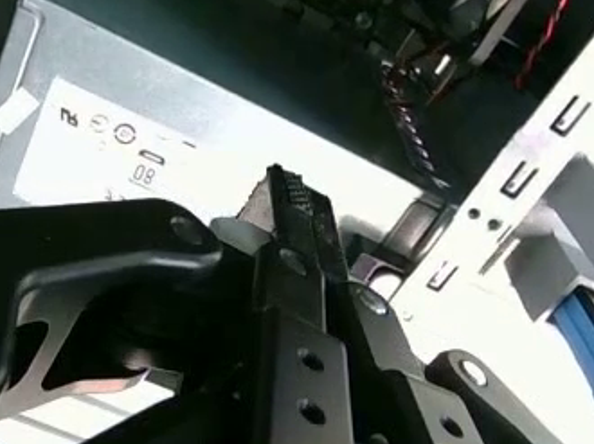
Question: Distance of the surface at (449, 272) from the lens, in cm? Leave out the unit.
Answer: 22.4

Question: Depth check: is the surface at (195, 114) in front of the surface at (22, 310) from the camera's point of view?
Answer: No.

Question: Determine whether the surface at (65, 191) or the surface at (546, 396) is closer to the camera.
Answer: surface at (65, 191)

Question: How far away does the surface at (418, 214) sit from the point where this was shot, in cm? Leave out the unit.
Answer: 22.8

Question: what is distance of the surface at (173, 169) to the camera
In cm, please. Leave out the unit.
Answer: 21.8

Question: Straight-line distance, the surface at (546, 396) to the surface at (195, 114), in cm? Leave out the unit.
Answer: 36.1

